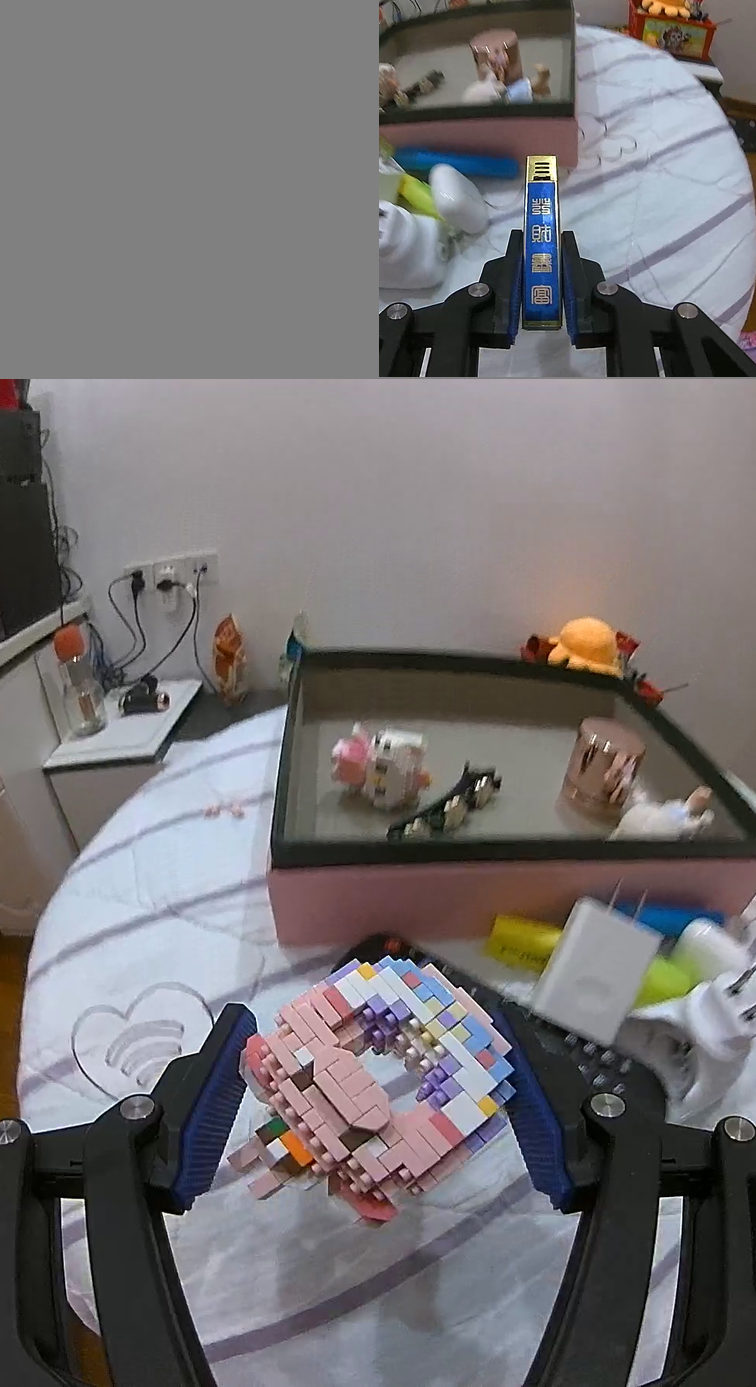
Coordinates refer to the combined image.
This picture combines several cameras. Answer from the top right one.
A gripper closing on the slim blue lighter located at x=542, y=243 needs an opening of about 1.4 cm.
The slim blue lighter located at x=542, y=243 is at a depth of 10.3 cm.
